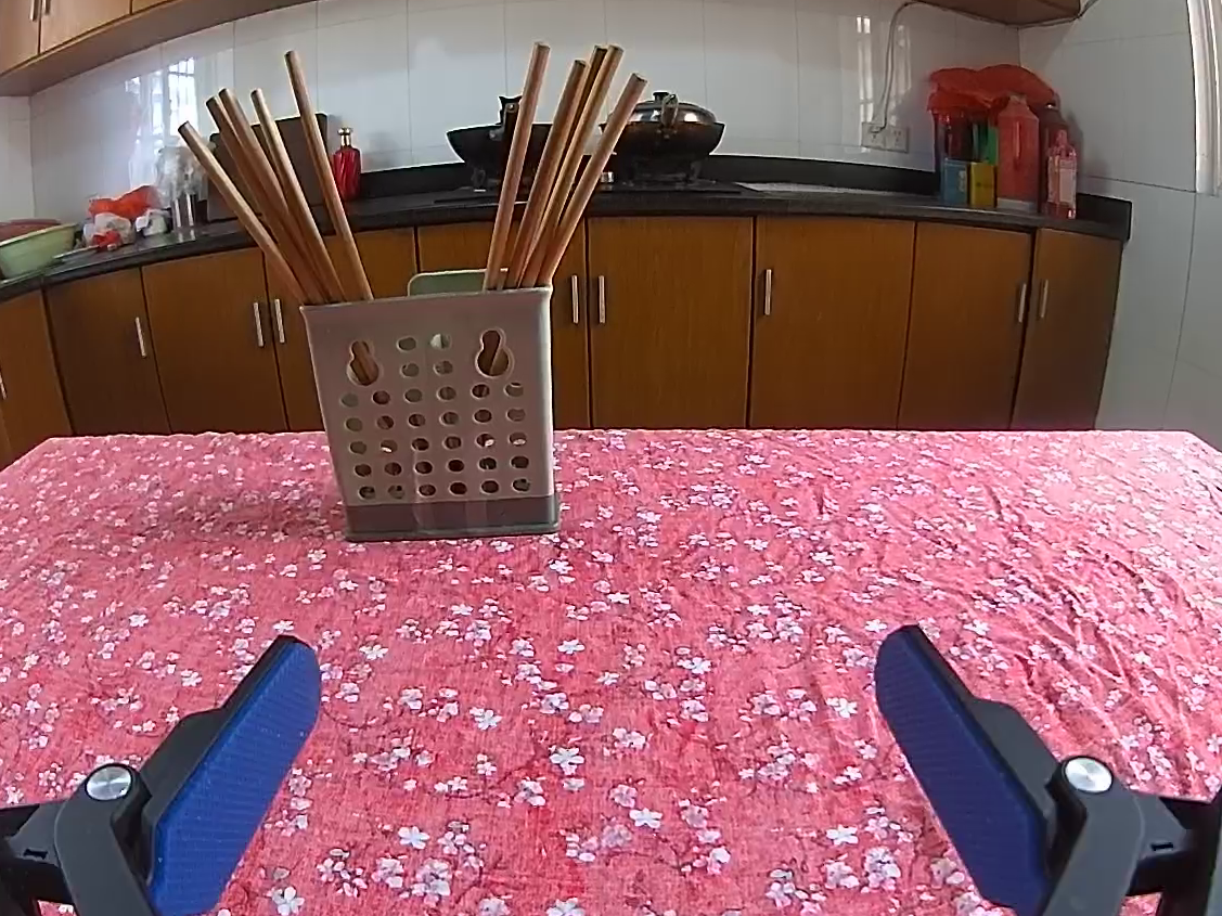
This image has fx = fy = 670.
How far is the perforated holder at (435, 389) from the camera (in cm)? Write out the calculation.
True span ~ 12.8 cm
Opposite edges: (324, 419), (551, 410)
Apparent span = sqrt((551 - 324)**2 + (419 - 410)**2) = 227 px
Distance from the camera = focal length * true span / apparent span = 670 * 12.8 / 227 = 37.8 cm
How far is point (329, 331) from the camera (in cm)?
32.8
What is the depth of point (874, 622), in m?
0.303
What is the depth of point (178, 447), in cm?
51.4
